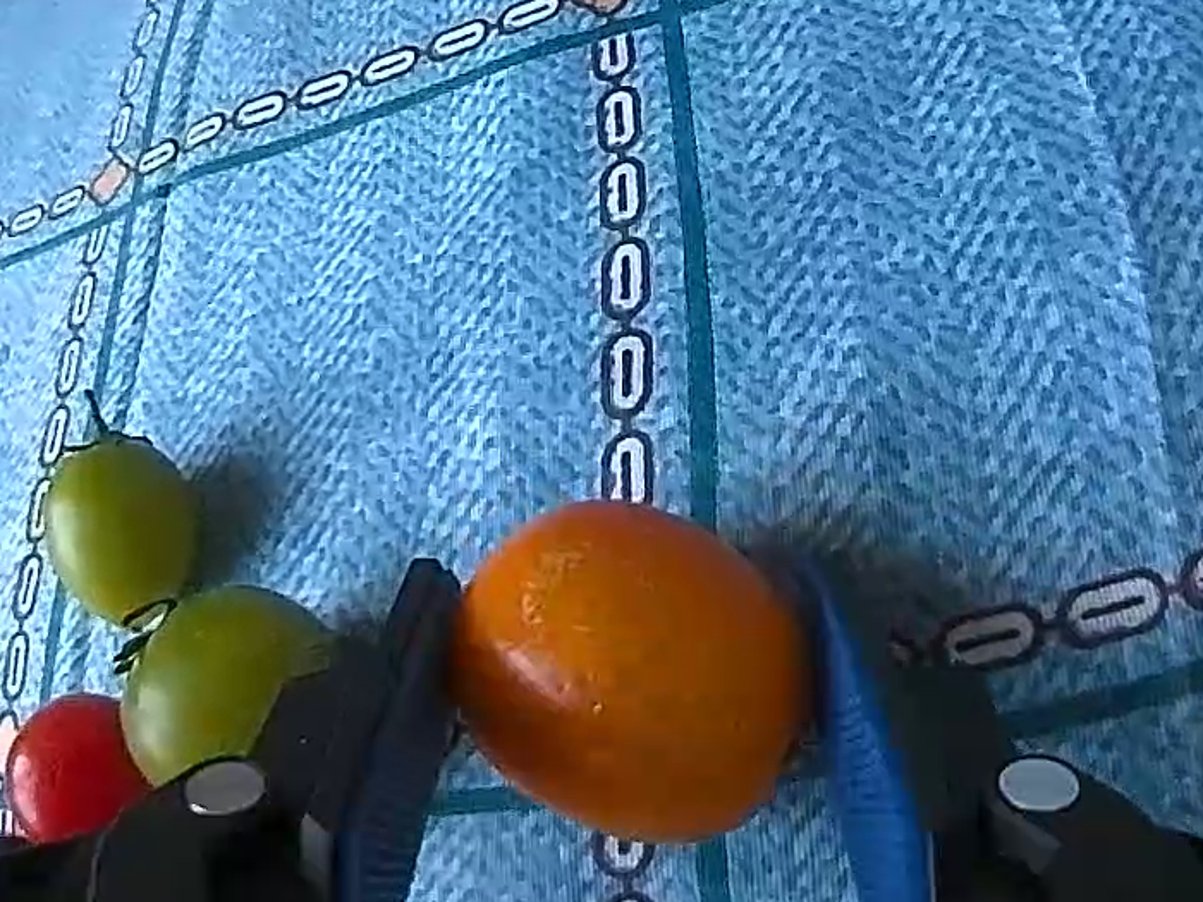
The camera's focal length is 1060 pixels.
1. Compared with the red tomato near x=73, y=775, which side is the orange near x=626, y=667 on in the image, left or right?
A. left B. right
B
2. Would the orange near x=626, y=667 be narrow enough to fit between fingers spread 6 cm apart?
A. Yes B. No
A
